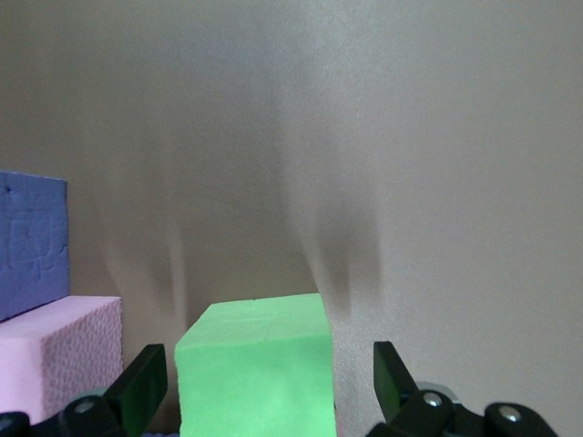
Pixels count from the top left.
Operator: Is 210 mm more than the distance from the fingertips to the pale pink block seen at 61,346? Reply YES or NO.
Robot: YES
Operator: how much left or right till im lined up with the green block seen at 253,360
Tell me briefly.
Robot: Should be 4 mm left.
